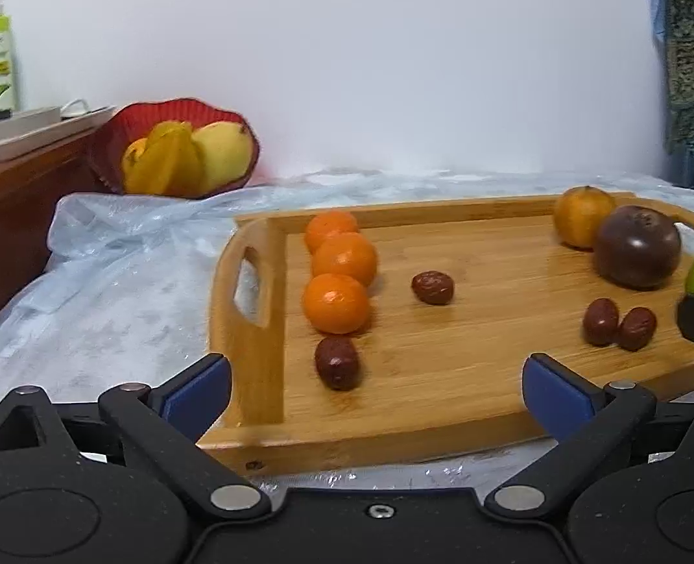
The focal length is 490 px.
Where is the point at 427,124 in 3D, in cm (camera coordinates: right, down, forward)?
(12.3, -24.0, 70.9)

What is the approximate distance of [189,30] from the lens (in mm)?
626

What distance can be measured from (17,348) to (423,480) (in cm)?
28.5

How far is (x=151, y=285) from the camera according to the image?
34.8cm

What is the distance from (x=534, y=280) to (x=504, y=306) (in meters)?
0.041

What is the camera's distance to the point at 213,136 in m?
0.519

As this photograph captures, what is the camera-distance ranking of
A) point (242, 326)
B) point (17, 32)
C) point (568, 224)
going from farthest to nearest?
point (17, 32) → point (568, 224) → point (242, 326)

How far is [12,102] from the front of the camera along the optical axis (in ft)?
1.722

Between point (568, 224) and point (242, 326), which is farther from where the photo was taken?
point (568, 224)

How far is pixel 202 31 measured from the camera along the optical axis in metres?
0.628

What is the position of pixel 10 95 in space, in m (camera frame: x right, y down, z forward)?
(-0.478, -0.245, 0.518)

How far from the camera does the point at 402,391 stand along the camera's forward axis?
0.737ft

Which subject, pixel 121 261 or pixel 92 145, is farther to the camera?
pixel 92 145

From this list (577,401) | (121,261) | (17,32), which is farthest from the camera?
(17,32)

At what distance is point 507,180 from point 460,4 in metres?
0.287

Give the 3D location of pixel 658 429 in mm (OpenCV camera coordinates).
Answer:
(61, 31, 79)

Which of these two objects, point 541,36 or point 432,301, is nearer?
point 432,301

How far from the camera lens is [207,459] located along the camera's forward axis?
0.073 metres

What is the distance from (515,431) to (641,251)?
0.168 m

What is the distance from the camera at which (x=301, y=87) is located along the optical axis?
67.6 cm

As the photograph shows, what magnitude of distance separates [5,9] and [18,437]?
858mm

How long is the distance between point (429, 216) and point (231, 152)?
0.250 meters

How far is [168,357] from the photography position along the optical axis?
0.266m
